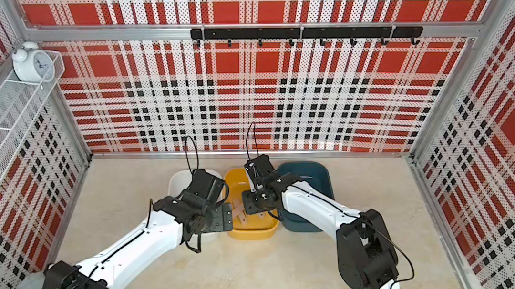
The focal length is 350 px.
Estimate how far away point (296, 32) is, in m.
0.91
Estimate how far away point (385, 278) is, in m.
0.63
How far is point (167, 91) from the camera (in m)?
1.09
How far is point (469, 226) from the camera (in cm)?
100.9
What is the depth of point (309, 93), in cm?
111.3
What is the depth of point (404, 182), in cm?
118.2
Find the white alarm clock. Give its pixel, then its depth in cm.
(31, 64), 81.0 cm
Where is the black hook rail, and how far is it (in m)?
(291, 33), 0.906 m
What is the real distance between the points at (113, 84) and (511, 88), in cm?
107.1
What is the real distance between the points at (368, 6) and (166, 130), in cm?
72.1
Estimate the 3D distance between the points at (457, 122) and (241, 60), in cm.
68.5
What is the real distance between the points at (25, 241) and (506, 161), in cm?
125.3
